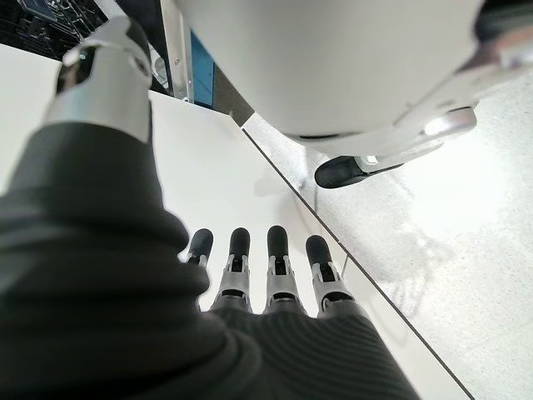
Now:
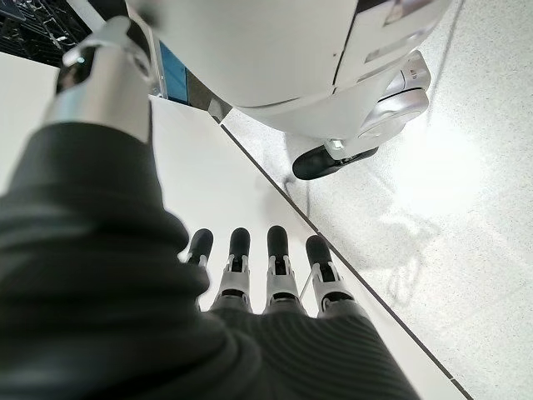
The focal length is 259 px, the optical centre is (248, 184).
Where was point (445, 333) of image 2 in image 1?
[469, 354]
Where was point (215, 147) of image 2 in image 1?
[239, 154]
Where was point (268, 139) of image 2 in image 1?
[289, 145]
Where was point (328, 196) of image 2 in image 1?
[351, 206]
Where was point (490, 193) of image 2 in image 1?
[525, 211]
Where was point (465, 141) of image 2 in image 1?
[500, 155]
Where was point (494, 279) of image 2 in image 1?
[524, 301]
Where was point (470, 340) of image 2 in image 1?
[496, 362]
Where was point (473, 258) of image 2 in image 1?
[504, 278]
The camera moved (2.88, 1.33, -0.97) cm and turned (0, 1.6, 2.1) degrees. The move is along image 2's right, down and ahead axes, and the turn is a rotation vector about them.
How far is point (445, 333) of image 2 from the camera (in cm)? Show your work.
In image 1: (469, 354)
Lens distortion: too large to triangulate
Estimated depth: about 52.6 cm
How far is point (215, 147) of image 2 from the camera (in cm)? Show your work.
In image 1: (239, 154)
Lens distortion: small
Corrected for the turn = (239, 154) rotated by (0, -1.6, -2.1) degrees = (231, 154)
Shift in x = 231 - 215 = 16 px
Pixels from centre = 231 - 248 = -17 px
Depth = (focal length * move right - pixels from centre * move ahead) / shift = (259 * 2.88 - (-17) * (-0.97)) / 16 = (745.92 - 16.49) / 16 = 729.43 / 16 = 45.6 cm
